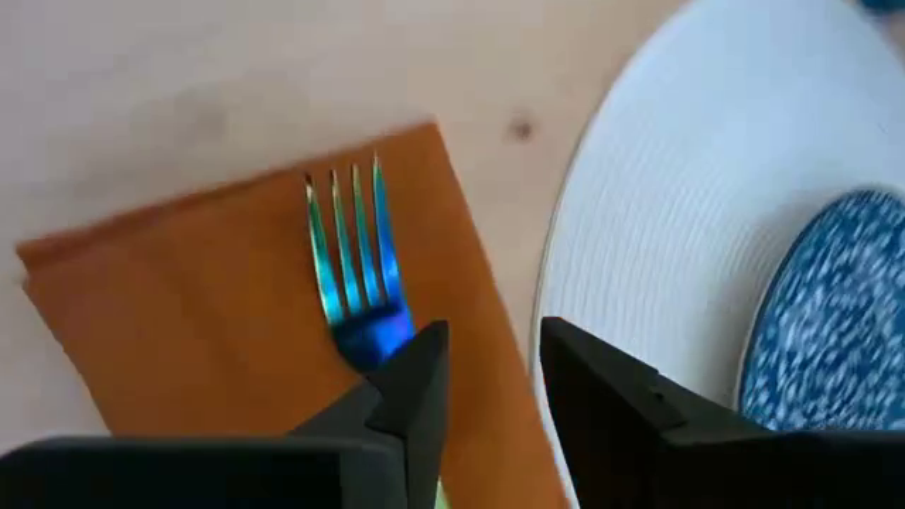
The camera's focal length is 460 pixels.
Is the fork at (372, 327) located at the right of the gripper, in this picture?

Nope.

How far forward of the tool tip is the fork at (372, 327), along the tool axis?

25 mm.

